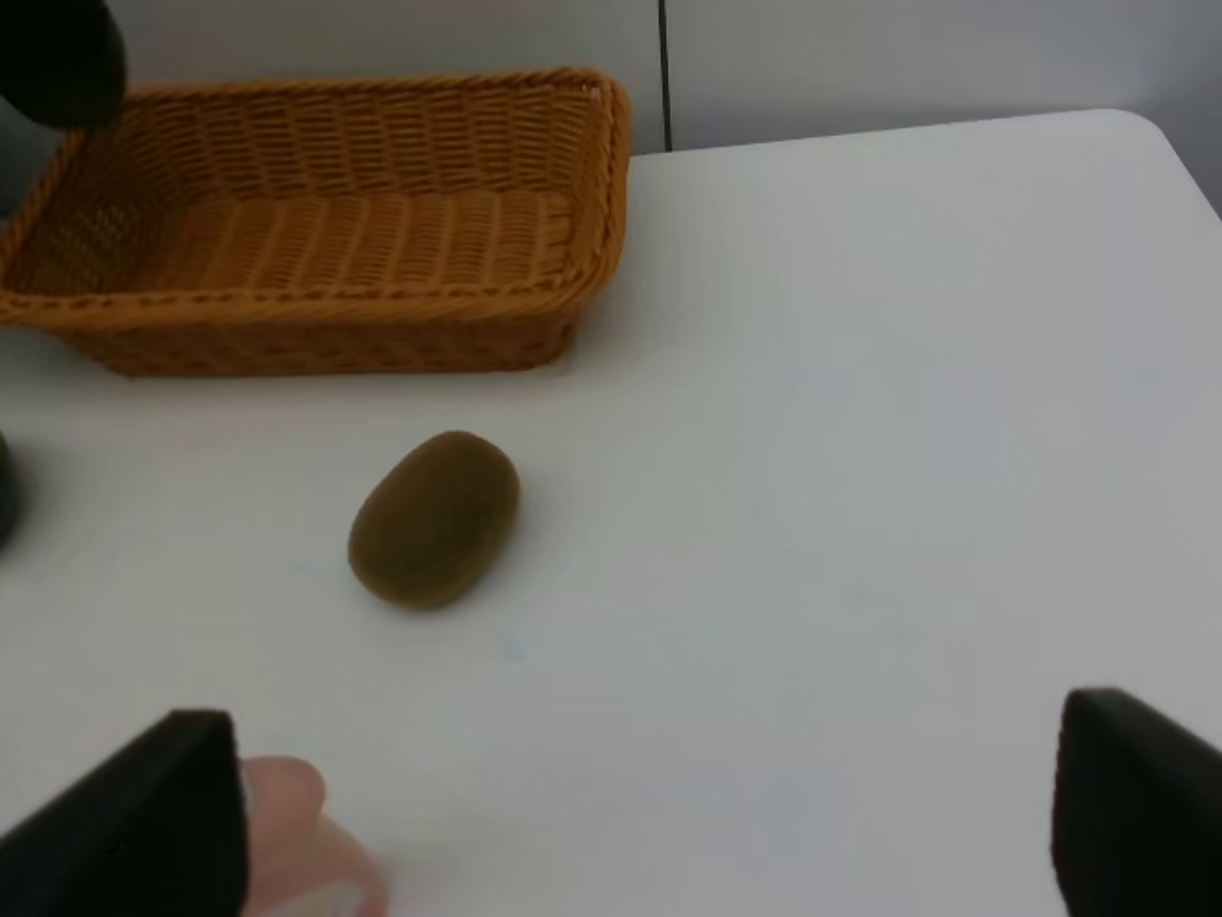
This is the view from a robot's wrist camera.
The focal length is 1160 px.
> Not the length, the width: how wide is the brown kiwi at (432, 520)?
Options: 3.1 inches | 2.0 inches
3.1 inches
